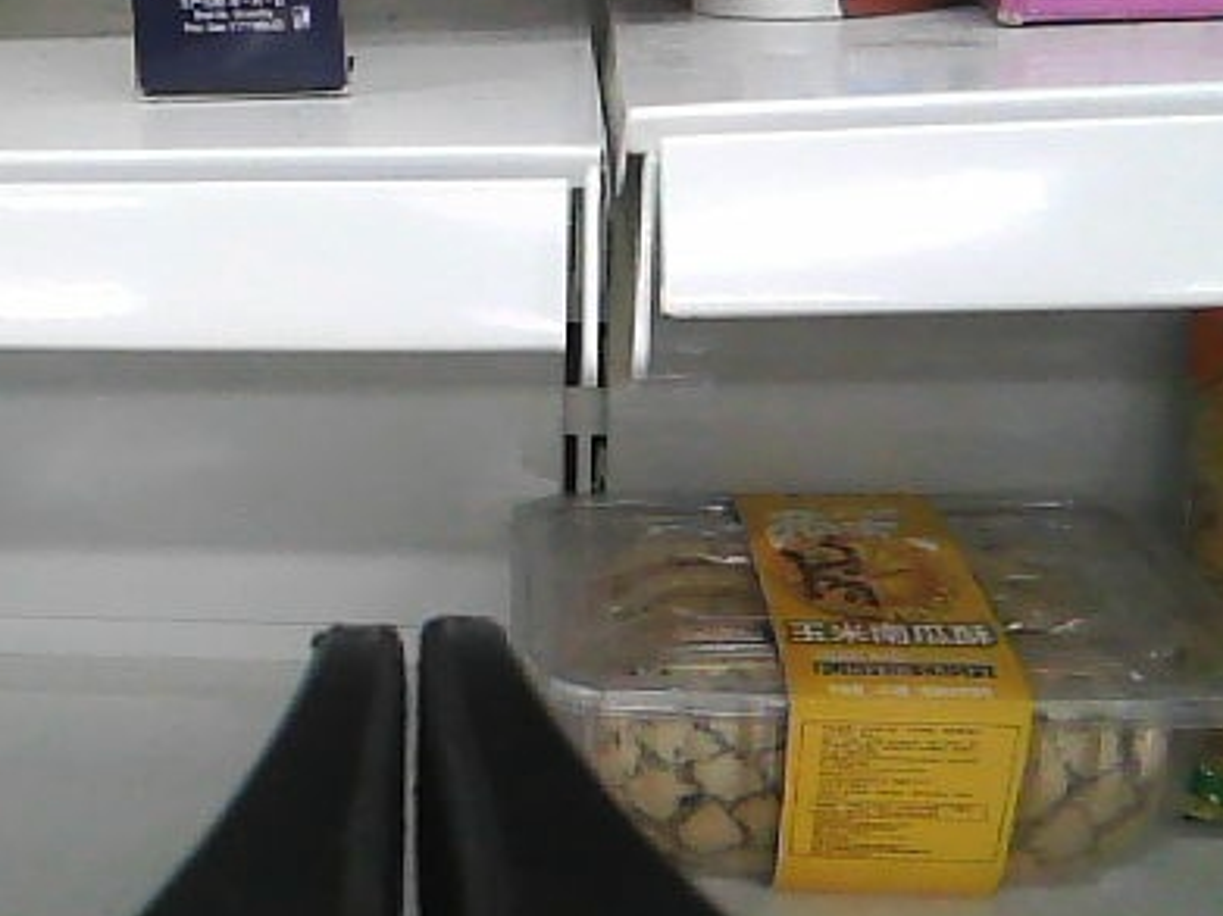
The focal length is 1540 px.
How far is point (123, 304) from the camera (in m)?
0.26
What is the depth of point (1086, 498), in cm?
61.0
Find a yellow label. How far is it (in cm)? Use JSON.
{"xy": [908, 689], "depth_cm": 47.5}
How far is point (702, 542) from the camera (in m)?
0.58
